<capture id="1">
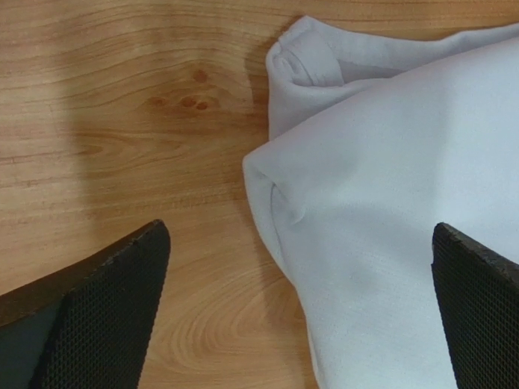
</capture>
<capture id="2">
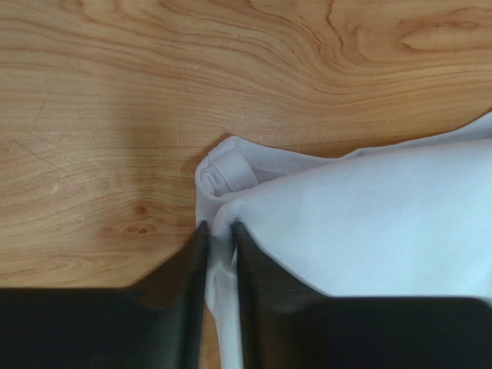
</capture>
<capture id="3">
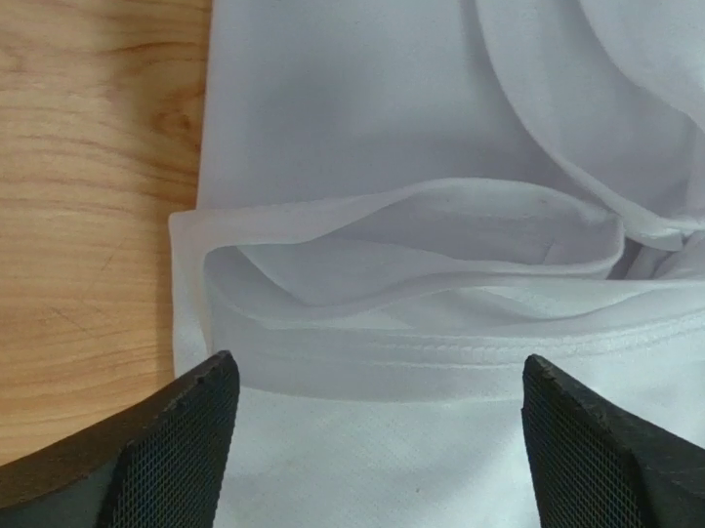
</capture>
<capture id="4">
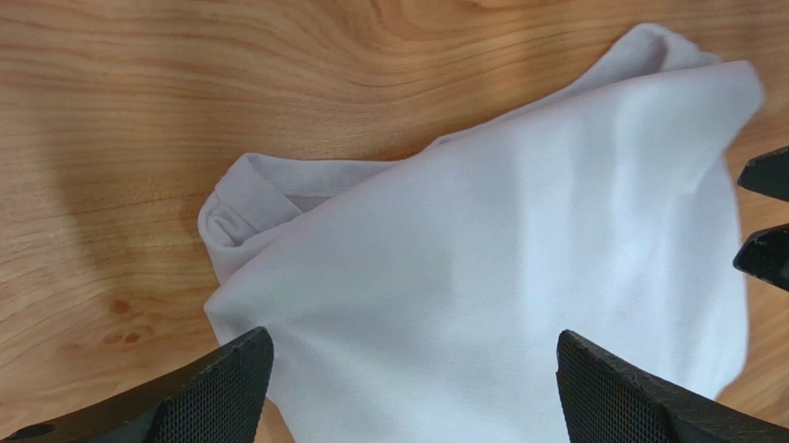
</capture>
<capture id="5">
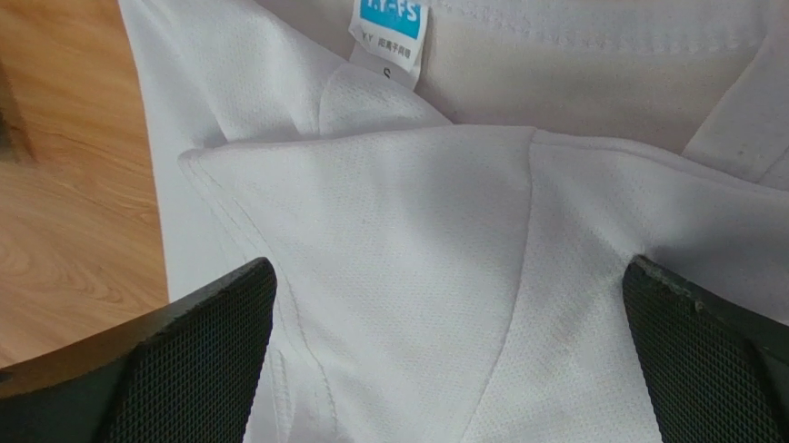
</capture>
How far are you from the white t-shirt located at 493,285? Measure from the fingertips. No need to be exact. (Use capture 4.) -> Around 52 millimeters
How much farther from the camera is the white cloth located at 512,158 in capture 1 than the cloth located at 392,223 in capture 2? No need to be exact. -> 37 millimeters
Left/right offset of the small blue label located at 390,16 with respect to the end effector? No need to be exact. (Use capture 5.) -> 17 millimeters to the left
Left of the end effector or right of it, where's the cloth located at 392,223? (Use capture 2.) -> Right
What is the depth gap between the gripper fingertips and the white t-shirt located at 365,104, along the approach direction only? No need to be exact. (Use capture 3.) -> Around 60 millimeters
